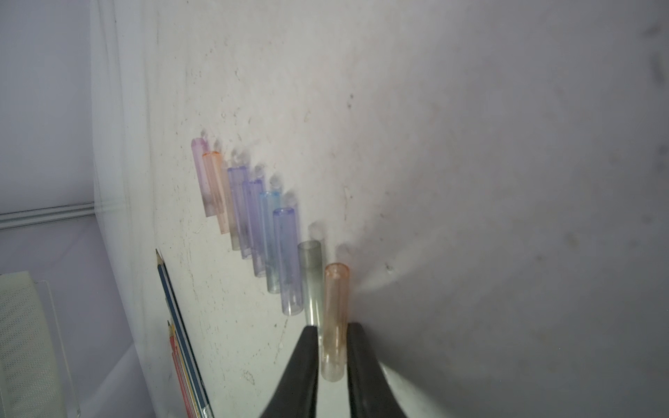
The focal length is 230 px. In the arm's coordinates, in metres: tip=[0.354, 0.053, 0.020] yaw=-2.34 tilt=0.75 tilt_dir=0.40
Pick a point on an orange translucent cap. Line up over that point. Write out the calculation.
Orange translucent cap: at (336, 307)
Where the gripper would land: (333, 336)
Gap right in the picture: about 0.001 m
Gap up in the picture: about 0.012 m
Picture right, in the arm's axes = (cos(yaw), sin(yaw)) = (cos(-2.34), sin(-2.34)) = (-0.696, -0.718)
Picture up, in the arm's axes = (-sin(yaw), cos(yaw)) = (0.718, -0.696)
Move = gap right * picture right + gap up * picture up = 0.001 * (-0.696, -0.718) + 0.012 * (0.718, -0.696) = (0.008, -0.009) m
Target = tip + move = (0.354, 0.053) + (0.008, -0.009) = (0.362, 0.044) m
Length of the move = sqrt(0.008^2 + (-0.009)^2) = 0.012 m
Already lined up (within 0.02 m)? 0.012 < 0.02, so yes
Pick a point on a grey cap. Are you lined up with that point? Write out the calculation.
Grey cap: at (312, 278)
Where the gripper would land: (333, 336)
Gap right in the picture: about -0.014 m
Gap up in the picture: about 0.019 m
Picture right, in the arm's axes = (cos(yaw), sin(yaw)) = (cos(-2.34), sin(-2.34)) = (-0.696, -0.718)
Picture up, in the arm's axes = (-sin(yaw), cos(yaw)) = (0.718, -0.696)
Move = gap right * picture right + gap up * picture up = -0.014 * (-0.696, -0.718) + 0.019 * (0.718, -0.696) = (0.023, -0.003) m
Target = tip + move = (0.354, 0.053) + (0.023, -0.003) = (0.377, 0.050) m
Length of the move = sqrt(0.023^2 + (-0.003)^2) = 0.023 m
Lined up (within 0.02 m)? 0.023 >= 0.02, so no
